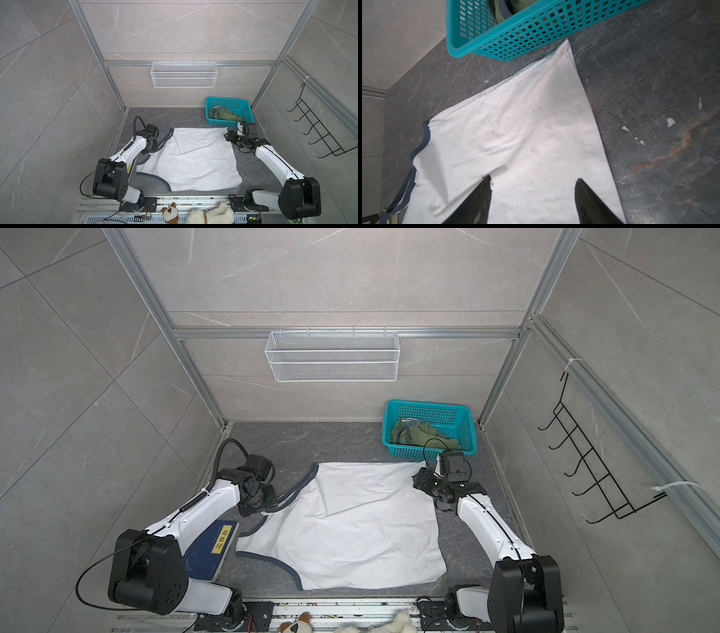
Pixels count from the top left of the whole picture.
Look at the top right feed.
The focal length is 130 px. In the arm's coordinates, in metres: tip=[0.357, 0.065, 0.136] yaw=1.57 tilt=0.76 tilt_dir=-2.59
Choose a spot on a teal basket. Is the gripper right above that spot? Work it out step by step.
Teal basket: at (517, 38)
Going straight down, the gripper lands at: (566, 156)
Error right in the picture ~ -0.055 m
Error up in the picture ~ 0.173 m
Picture right, in the arm's axes = (cos(yaw), sin(yaw)) = (cos(1.57), sin(1.57)) = (0.001, 1.000)
Picture up, in the arm's axes = (-sin(yaw), cos(yaw)) = (-1.000, 0.001)
Move = error right * picture right + error up * picture up = -0.055 * (0.001, 1.000) + 0.173 * (-1.000, 0.001) = (-0.173, -0.055) m
Target = tip + move = (0.357, 0.065) + (-0.173, -0.055) = (0.184, 0.010) m
Distance to move = sqrt((-0.173)**2 + (-0.055)**2) = 0.182 m
Lined up (within 0.02 m)? 0.182 >= 0.02, so no
